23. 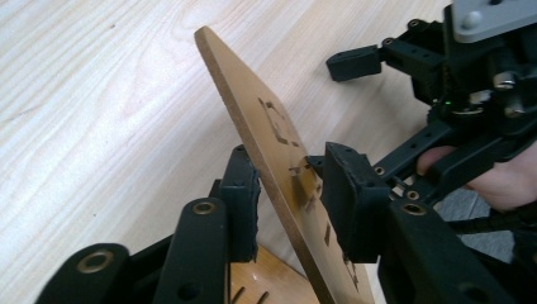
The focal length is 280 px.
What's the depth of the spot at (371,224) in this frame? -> Roughly 8cm.
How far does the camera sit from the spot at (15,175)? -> Roughly 18cm.
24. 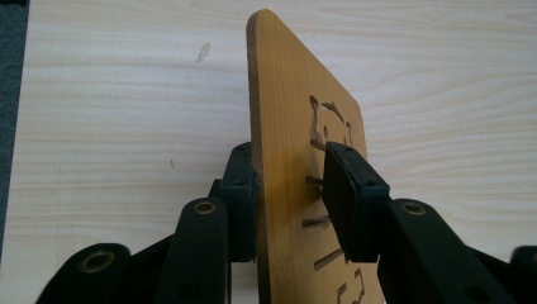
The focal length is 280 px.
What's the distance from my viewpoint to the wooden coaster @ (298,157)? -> Roughly 10cm.
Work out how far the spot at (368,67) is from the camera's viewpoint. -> Roughly 22cm.
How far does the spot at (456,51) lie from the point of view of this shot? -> Roughly 23cm.
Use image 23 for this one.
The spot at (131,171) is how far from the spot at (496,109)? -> Roughly 22cm.
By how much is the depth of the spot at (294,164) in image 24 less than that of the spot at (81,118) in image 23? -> 10cm.
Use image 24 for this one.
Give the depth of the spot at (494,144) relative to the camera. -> Roughly 22cm.
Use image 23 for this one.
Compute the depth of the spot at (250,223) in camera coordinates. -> Roughly 8cm.
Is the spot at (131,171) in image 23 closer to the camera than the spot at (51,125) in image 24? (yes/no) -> No.
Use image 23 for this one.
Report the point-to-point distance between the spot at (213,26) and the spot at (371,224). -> Roughly 21cm.
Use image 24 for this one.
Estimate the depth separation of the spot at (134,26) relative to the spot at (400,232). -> Roughly 12cm.
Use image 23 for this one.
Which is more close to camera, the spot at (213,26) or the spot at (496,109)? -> The spot at (496,109).
